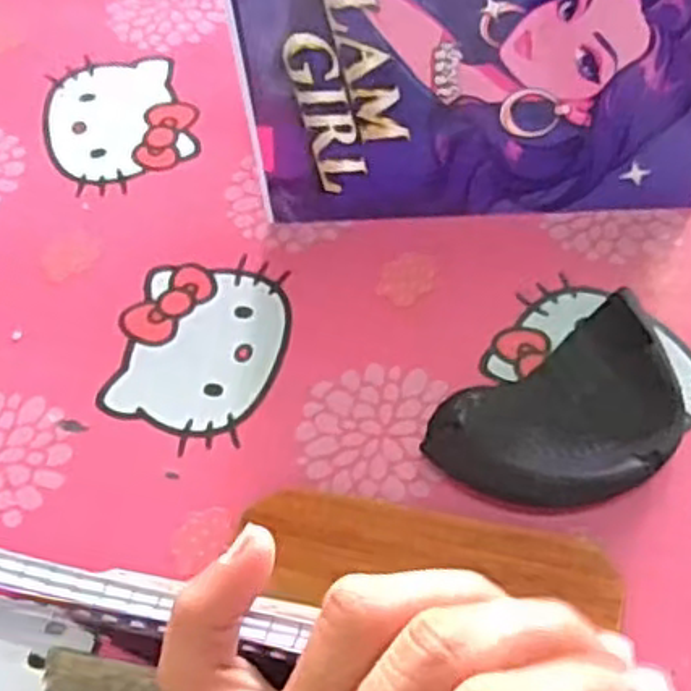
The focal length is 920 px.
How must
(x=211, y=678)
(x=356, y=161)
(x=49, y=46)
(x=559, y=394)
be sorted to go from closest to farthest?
(x=211, y=678)
(x=559, y=394)
(x=356, y=161)
(x=49, y=46)

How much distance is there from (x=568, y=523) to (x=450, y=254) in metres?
0.133

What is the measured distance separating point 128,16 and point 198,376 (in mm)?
230

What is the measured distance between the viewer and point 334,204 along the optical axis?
425 mm

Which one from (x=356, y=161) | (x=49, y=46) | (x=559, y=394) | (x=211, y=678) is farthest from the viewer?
(x=49, y=46)

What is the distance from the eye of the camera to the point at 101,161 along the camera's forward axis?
0.466m

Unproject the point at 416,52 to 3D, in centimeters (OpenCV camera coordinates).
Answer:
(3.0, -12.1, 37.5)

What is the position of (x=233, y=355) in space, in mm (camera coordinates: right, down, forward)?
(-47, 4, 406)

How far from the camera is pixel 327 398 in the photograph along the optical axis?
0.389 metres

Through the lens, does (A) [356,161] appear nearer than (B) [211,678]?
No

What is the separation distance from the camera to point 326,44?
0.378m

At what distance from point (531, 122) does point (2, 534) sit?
10.78 inches

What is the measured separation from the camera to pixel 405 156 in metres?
0.405

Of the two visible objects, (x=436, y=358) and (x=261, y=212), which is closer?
(x=436, y=358)

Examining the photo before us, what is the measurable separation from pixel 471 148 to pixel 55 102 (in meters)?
0.223

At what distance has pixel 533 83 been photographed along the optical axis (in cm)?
38.0

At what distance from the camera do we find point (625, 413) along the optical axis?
35.4cm

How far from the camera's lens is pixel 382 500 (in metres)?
0.366

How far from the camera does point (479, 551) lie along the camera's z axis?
0.344 metres

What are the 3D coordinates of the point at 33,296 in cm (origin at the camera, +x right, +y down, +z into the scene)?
(-13.8, -2.2, 43.2)

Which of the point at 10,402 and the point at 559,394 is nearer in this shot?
the point at 559,394

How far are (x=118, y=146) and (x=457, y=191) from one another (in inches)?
6.83

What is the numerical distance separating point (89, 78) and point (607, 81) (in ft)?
0.894
